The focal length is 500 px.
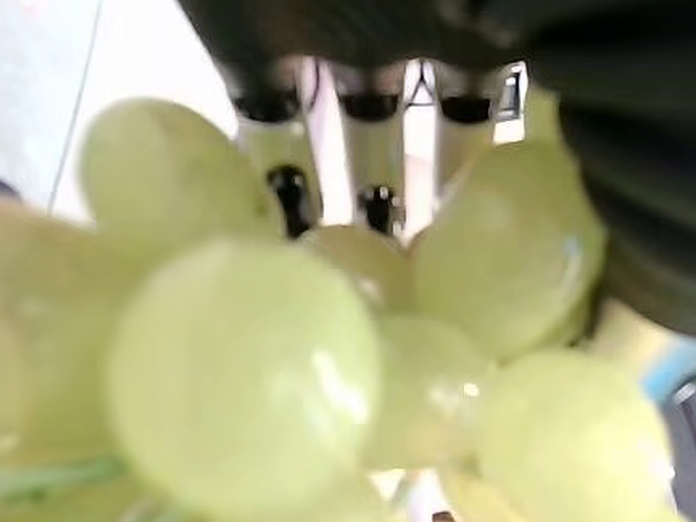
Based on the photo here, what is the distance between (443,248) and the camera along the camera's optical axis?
0.071 metres

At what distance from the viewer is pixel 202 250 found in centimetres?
6.9

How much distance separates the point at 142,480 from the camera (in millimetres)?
51

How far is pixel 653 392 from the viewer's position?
0.215 ft

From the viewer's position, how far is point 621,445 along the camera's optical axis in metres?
0.059

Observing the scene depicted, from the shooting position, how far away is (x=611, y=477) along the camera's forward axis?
0.057 m

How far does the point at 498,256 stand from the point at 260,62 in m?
0.061

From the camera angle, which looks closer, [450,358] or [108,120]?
[450,358]

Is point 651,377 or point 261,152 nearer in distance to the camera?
point 651,377

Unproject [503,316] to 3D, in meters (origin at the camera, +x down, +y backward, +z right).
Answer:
(0.007, -0.063, 0.020)

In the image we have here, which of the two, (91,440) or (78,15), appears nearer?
(91,440)

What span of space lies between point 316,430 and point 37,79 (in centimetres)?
74.6

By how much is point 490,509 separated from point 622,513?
0.060 ft

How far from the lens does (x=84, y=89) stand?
2.473ft

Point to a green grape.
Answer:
[247, 376]

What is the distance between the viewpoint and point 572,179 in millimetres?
60

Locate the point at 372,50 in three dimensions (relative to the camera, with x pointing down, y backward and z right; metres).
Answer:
(-0.032, -0.084, 0.004)
